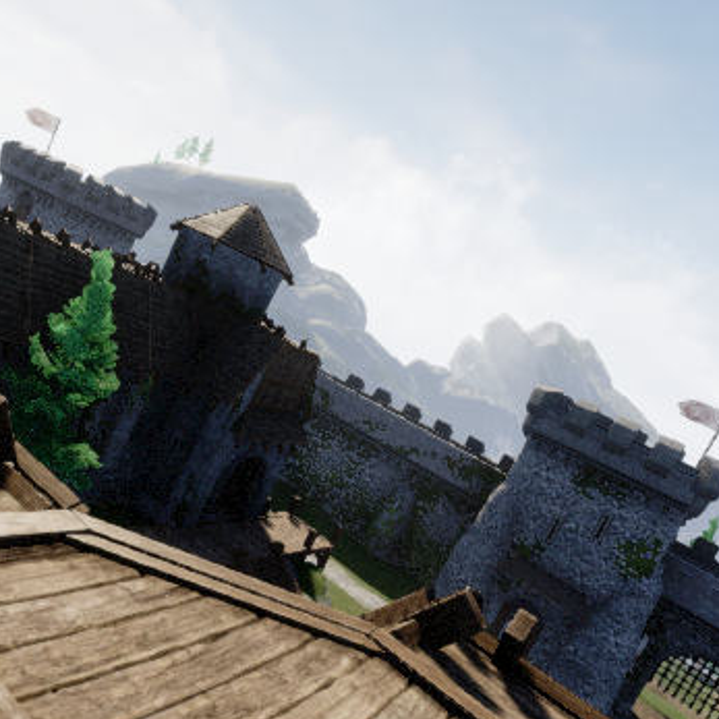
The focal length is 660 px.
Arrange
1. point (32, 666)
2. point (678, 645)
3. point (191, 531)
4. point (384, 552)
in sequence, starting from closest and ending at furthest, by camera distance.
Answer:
point (32, 666), point (191, 531), point (678, 645), point (384, 552)

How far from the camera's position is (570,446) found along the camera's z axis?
1815 inches

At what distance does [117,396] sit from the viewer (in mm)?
25183

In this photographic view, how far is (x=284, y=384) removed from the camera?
29531 millimetres

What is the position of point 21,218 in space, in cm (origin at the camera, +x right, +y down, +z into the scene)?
(-3216, -1343, 5840)

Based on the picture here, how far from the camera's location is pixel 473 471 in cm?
5139

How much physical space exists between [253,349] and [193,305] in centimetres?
341

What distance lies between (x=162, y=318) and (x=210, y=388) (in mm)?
3556

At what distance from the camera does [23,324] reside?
19.9m

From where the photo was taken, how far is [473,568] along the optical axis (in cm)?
4684

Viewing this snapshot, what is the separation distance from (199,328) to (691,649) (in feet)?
122

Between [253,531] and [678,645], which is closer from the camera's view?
[253,531]

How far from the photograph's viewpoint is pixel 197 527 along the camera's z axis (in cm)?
2830

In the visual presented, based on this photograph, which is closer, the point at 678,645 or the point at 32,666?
the point at 32,666

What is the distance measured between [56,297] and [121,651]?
2075 centimetres

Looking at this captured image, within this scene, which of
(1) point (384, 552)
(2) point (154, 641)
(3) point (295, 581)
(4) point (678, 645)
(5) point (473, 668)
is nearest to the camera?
(2) point (154, 641)

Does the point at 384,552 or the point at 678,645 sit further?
the point at 384,552

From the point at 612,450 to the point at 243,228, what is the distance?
28056 millimetres

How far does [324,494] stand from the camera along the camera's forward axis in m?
56.3

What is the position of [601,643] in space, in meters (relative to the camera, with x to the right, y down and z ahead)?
(14.24, 17.32, 43.52)

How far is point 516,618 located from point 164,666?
10.2 feet

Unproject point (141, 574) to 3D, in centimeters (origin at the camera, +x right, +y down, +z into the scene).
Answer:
(-140, 137, 402)

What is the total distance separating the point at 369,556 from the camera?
51018mm
